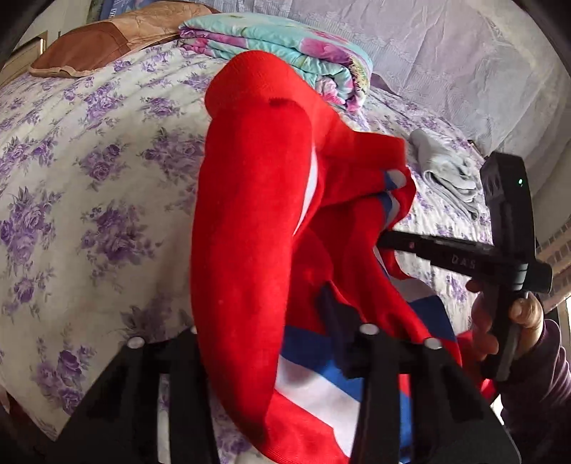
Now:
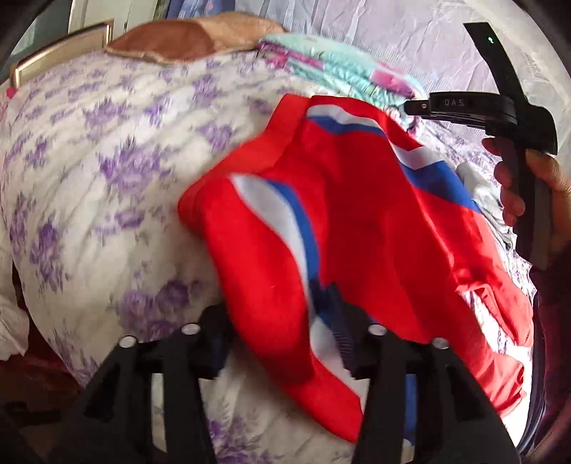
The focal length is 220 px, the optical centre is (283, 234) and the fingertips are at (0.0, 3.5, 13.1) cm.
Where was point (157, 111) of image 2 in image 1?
[45, 146]
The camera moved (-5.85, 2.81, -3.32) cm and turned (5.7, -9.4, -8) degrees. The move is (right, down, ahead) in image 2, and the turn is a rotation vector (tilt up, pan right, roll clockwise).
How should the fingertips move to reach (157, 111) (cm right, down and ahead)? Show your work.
Same point in image 1: (45, 146)
Lens distortion: too large to triangulate
Estimated depth ≈ 17.5 cm
Right of the camera ≈ -13.2 cm
Down from the camera ≈ -12.8 cm
Offset = (right, down, depth) - fingertips = (-13.2, -12.8, 17.5) - (0.0, 3.5, 13.1) = (-13.2, -16.3, 4.4) cm
Would the fingertips close on that exact spot? no
